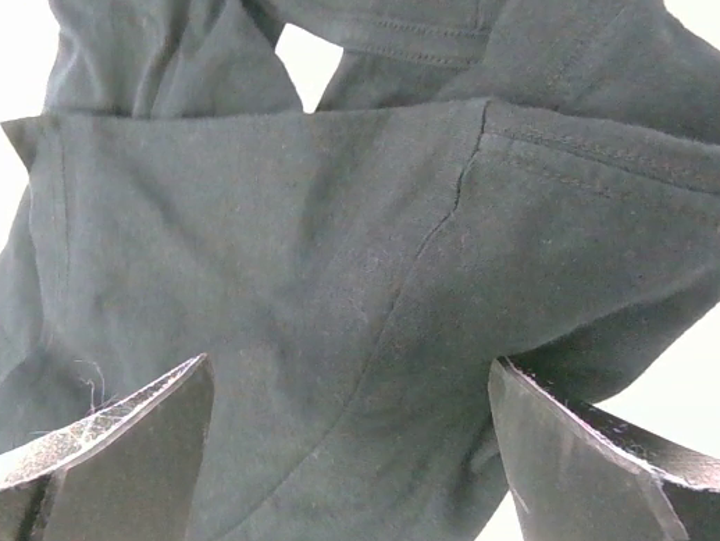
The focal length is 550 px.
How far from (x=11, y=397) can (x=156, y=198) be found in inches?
4.93

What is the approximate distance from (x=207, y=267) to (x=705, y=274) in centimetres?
14.1

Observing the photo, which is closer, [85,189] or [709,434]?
[709,434]

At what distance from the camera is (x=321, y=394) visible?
0.157 meters

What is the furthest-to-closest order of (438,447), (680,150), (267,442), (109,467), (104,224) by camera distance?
(104,224), (267,442), (438,447), (680,150), (109,467)

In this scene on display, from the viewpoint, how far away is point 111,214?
0.670 ft

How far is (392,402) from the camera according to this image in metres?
0.148

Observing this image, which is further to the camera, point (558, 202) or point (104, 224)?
point (104, 224)

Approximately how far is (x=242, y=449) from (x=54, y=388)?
10.7 centimetres

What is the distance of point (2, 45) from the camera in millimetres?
273

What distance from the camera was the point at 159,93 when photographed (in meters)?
0.196

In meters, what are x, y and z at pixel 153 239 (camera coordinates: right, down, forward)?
(-0.074, -0.011, 0.194)

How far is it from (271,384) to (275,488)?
35 millimetres

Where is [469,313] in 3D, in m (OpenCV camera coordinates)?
(0.027, 0.011, 0.135)

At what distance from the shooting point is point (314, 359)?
0.518 feet

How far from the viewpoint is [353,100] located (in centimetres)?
15.9

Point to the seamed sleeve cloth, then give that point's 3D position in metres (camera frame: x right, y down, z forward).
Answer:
[332,239], at (-0.008, -0.009, 0.158)

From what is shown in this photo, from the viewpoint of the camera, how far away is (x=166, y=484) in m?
0.110
